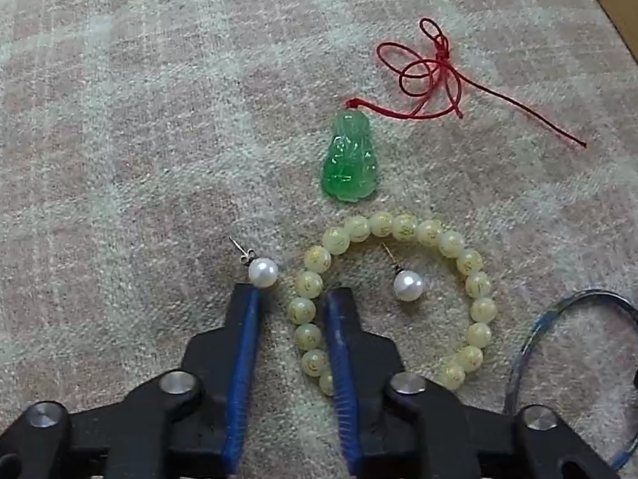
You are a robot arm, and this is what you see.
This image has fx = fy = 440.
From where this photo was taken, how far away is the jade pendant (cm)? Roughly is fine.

13 cm

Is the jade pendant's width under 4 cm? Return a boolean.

true

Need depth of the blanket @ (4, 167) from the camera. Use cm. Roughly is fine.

13 cm

